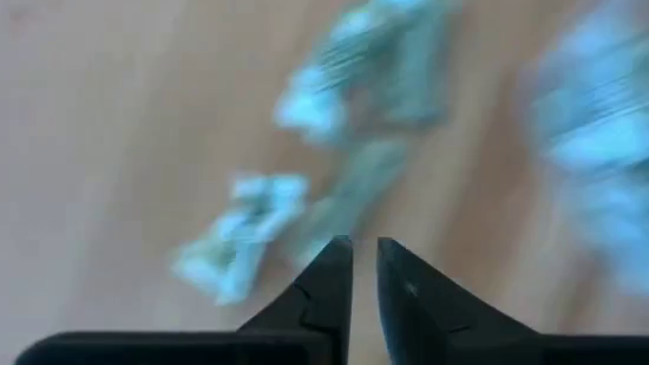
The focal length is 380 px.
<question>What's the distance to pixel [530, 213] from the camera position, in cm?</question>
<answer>approx. 17.0 centimetres</answer>
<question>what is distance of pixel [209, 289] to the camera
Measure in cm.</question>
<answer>approx. 15.5 centimetres</answer>
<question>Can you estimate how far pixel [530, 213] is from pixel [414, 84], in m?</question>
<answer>approx. 0.080 metres</answer>
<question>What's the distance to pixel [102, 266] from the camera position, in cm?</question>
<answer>approx. 15.1 centimetres</answer>
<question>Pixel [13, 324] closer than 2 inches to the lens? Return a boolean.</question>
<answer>false</answer>
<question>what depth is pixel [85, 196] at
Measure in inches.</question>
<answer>approx. 5.9 inches</answer>
